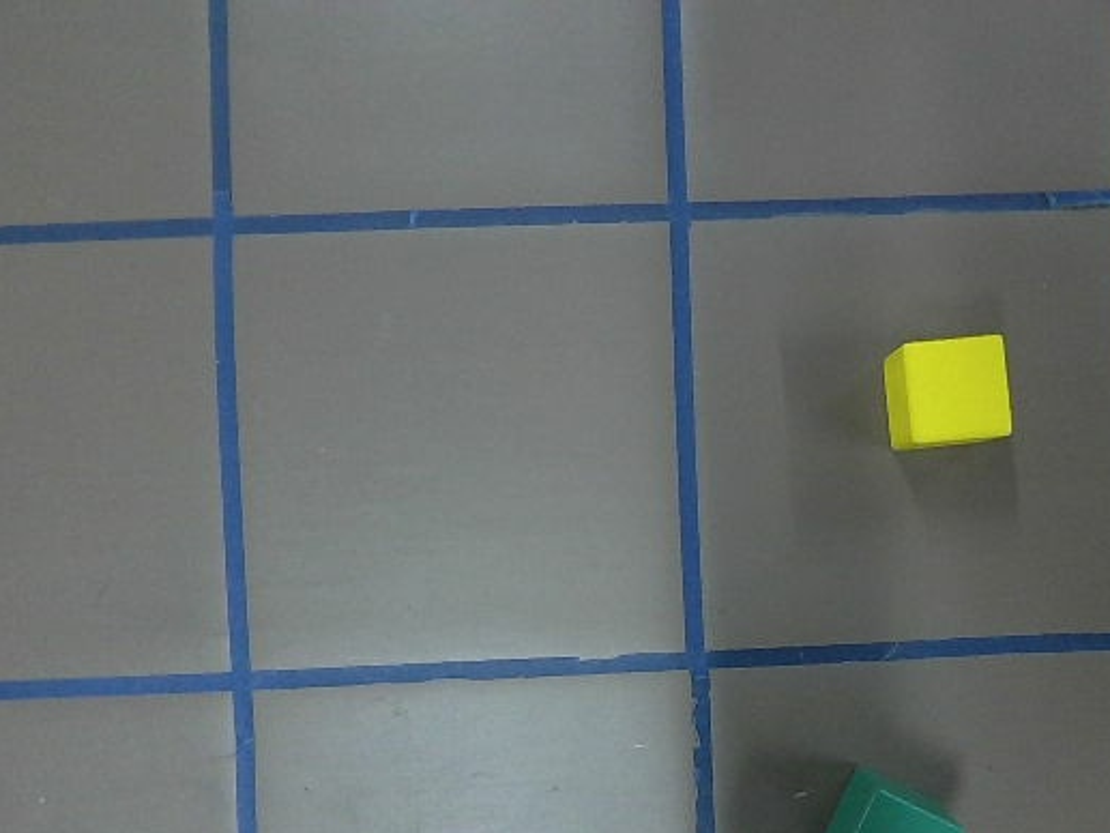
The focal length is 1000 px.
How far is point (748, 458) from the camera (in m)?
0.529
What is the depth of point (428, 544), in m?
0.524
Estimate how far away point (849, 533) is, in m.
0.531
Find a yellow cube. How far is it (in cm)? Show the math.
Pixel: (947, 385)
Edge pixels: (888, 398), (1008, 386)
Span in pixels = sqrt((1008 - 888)^2 + (398 - 386)^2) = 121 px
Real span: about 5.7 cm
Depth = focal length * real span / span in pixels = 1000 * 5.7 / 121 = 47.1 cm
